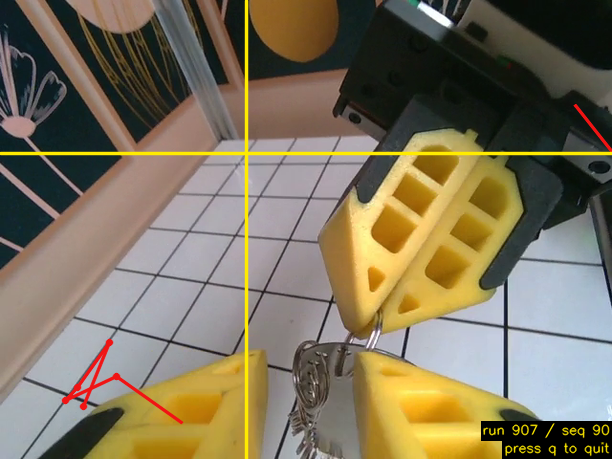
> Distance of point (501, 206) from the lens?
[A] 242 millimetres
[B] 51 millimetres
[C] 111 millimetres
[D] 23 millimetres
C
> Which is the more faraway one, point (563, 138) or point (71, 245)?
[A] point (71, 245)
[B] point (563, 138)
A
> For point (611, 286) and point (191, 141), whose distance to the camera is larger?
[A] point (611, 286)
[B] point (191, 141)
B
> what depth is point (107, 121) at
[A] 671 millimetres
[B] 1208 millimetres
A
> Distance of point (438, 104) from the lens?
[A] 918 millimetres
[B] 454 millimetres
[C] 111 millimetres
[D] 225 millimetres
C
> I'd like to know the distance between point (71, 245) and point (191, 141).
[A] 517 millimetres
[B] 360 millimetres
B
